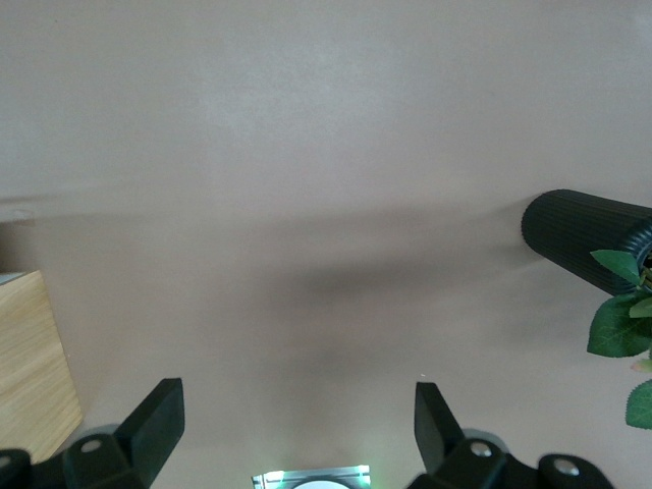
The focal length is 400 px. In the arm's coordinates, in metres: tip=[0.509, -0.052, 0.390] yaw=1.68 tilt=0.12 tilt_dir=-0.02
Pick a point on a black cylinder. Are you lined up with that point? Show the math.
Black cylinder: at (566, 224)
Going straight down, the gripper lands at: (321, 223)
Offset right in the picture ≈ 0.281 m
Offset up in the picture ≈ 0.012 m
Picture right, in the arm's axes = (cos(yaw), sin(yaw)) = (cos(1.68), sin(1.68)) = (-0.109, 0.994)
Picture up, in the arm's axes = (-sin(yaw), cos(yaw)) = (-0.994, -0.109)
Move = offset right · picture right + offset up · picture up = 0.281 · (-0.109, 0.994) + 0.012 · (-0.994, -0.109) = (-0.043, 0.278) m
Goal = tip + move = (0.509, -0.052) + (-0.043, 0.278) = (0.466, 0.226) m
Distance to move = √((-0.043)² + 0.278²) = 0.281 m
Lined up (within 0.02 m)? 0.281 ≥ 0.02, so no
